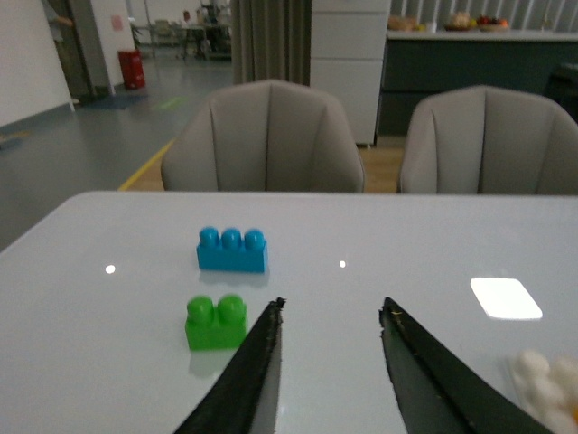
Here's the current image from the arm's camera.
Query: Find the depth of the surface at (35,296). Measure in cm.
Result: Approx. 48.8cm
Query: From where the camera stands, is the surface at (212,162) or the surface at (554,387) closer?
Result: The surface at (554,387)
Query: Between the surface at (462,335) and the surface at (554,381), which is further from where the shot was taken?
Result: The surface at (462,335)
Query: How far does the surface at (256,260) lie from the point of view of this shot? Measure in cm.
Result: Approx. 50.8cm
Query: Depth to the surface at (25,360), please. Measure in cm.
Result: Approx. 39.6cm
